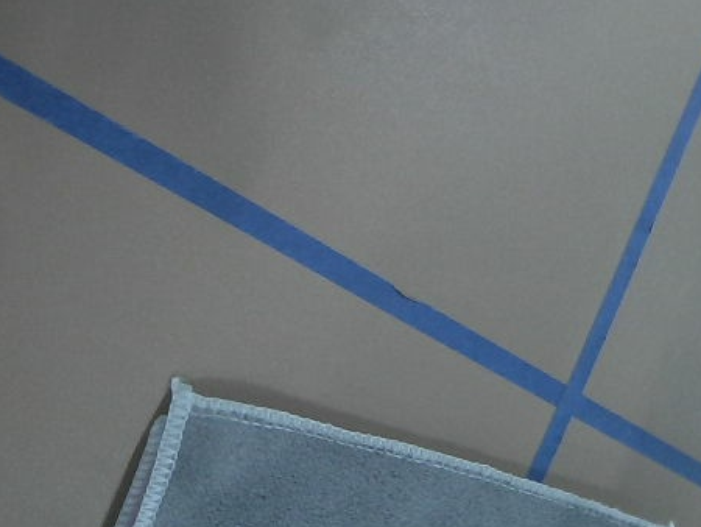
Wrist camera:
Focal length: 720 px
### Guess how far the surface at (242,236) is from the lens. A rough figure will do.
24 cm

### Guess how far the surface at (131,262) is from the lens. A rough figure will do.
22 cm

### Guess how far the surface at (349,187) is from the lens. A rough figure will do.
25 cm

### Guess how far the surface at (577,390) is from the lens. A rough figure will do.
32 cm

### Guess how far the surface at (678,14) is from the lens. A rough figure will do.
32 cm

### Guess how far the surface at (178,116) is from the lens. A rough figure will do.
22 cm

